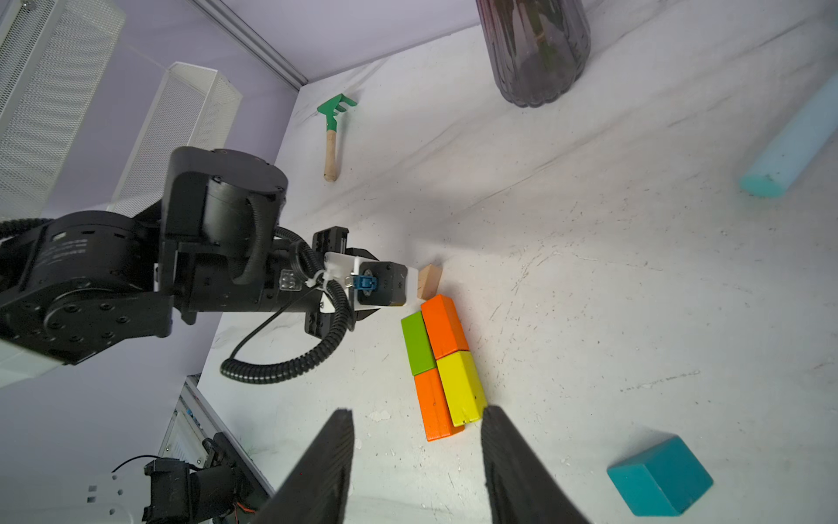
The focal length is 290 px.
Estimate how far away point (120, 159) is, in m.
0.534
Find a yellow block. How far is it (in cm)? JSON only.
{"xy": [458, 372], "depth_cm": 29.4}
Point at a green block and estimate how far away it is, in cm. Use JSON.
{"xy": [420, 355], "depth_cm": 32.3}
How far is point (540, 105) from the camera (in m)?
0.348
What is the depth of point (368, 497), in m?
0.346
